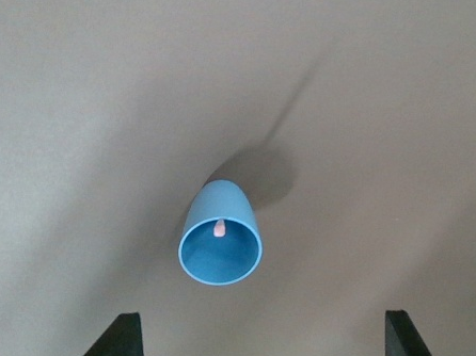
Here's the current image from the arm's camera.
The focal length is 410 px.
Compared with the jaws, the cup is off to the left.
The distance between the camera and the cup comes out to 448 mm.
